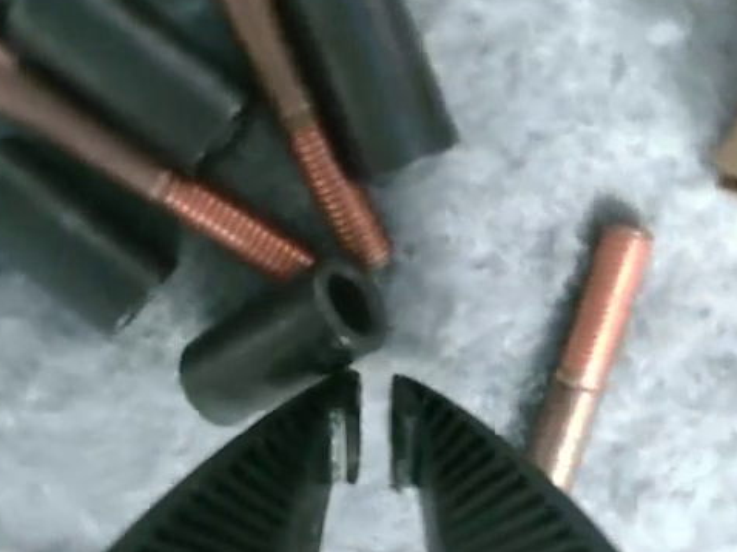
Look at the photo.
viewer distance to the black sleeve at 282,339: 11.1 centimetres.
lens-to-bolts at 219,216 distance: 11.7 centimetres.
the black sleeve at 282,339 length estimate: 3.7 centimetres.
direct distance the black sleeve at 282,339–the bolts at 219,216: 2.4 centimetres.
